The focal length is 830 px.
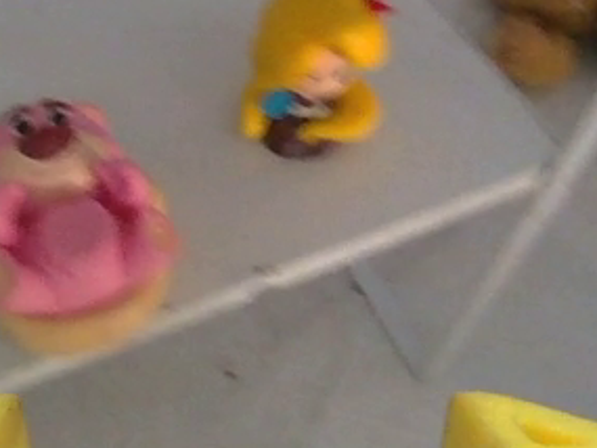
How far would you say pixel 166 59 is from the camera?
263 millimetres

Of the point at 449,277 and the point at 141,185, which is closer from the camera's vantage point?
the point at 141,185

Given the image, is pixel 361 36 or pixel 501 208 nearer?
pixel 361 36

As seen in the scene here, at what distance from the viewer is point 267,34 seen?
0.219 metres

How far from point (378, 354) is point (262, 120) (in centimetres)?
19.0

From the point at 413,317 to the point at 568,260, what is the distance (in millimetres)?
97

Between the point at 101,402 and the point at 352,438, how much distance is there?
11.1 cm

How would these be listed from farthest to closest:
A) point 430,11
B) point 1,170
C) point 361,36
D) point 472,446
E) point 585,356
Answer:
point 585,356 > point 430,11 > point 361,36 > point 1,170 > point 472,446

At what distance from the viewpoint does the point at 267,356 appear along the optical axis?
39.1 cm

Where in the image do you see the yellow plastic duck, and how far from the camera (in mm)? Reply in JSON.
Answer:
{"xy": [308, 68], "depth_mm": 215}

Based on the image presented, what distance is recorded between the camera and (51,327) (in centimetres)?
19.2

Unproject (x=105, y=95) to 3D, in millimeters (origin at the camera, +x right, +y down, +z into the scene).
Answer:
(-60, -40, 251)

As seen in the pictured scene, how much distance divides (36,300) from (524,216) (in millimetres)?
170

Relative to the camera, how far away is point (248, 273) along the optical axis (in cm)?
22.5

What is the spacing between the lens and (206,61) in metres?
0.266

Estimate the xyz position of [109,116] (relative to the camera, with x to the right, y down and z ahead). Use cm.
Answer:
(-5.8, -3.3, 24.6)

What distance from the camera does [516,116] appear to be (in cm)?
27.4

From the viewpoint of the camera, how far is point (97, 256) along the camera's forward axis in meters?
0.185
